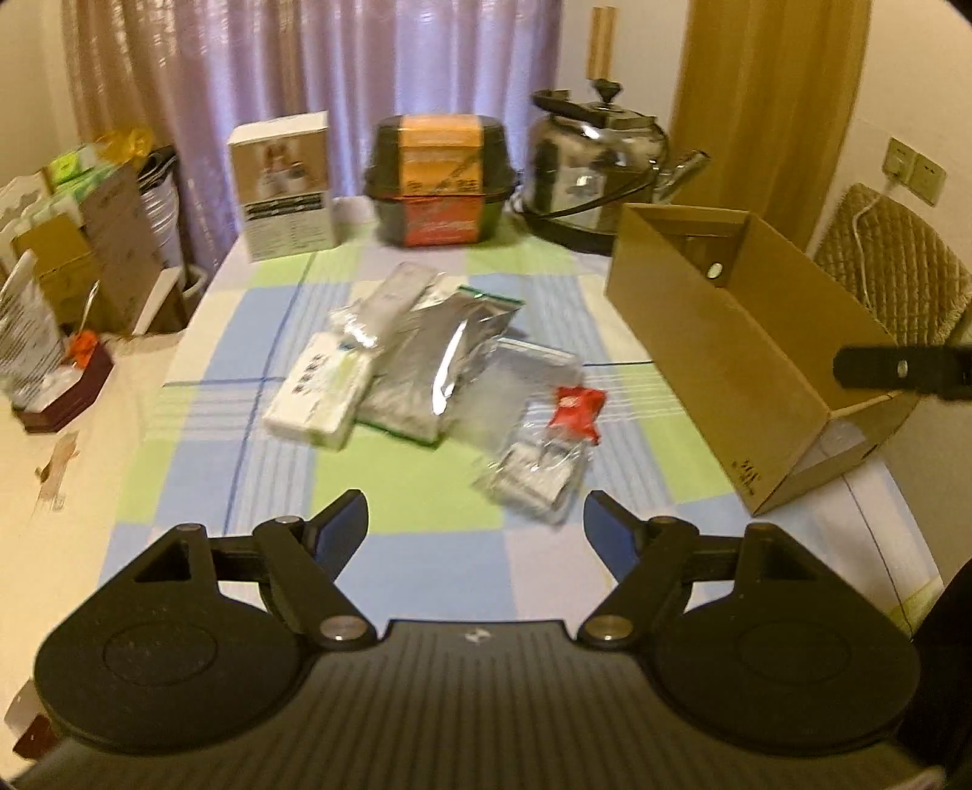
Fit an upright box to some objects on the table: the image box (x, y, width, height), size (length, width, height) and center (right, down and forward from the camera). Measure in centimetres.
clear plastic packet: [475, 400, 114, 124]; [11.2, 7.2, 1.7]; [4.8, 4.8, 36.4] cm
clear plastic packet: [357, 286, 165, 158]; [17.0, 9.0, 5.6]; [-4.4, -4.0, 41.3] cm
clear plastic packet: [447, 337, 136, 118]; [12.1, 7.5, 3.9]; [1.9, -1.1, 40.2] cm

